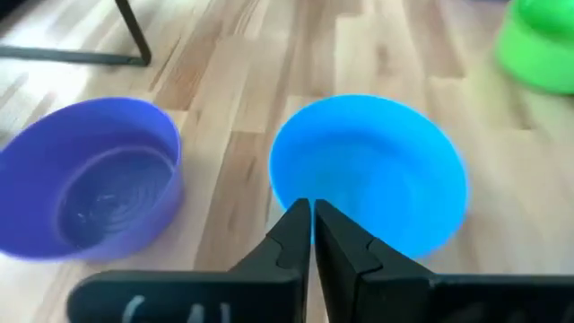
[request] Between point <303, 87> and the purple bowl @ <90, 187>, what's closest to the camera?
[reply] purple bowl @ <90, 187>
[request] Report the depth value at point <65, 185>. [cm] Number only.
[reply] 21.3
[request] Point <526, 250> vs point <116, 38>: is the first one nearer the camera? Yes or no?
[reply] yes
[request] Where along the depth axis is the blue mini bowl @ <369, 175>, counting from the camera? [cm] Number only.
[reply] 21.3
